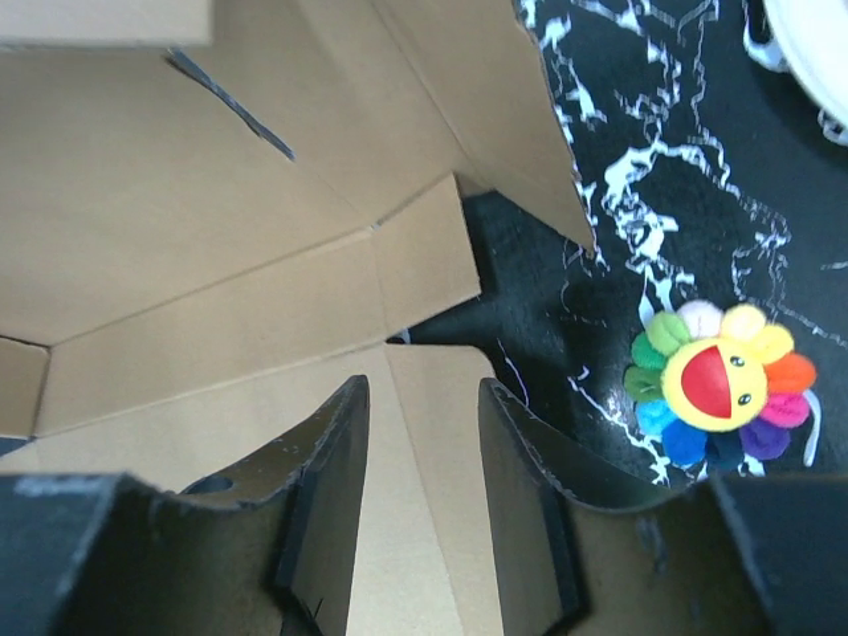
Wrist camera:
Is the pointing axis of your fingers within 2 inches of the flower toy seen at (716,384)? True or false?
false
